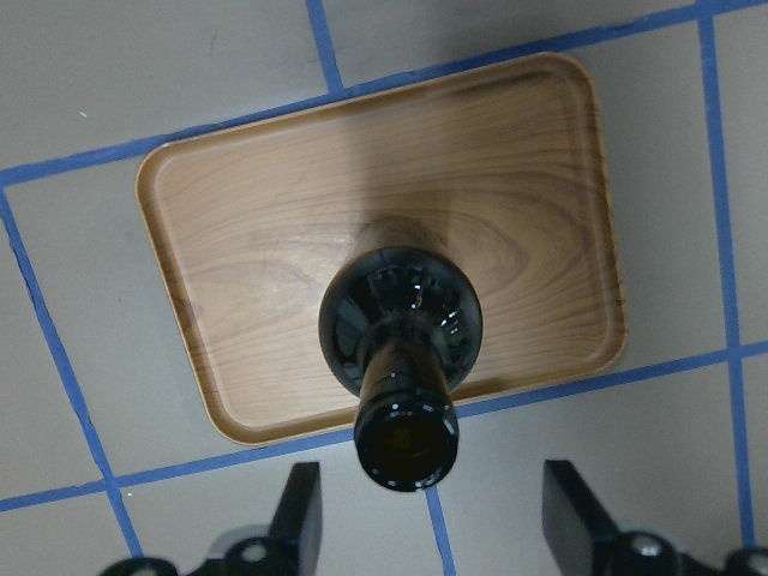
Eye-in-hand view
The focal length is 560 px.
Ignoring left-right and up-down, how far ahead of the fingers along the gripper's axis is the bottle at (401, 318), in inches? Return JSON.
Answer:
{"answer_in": 2.6}
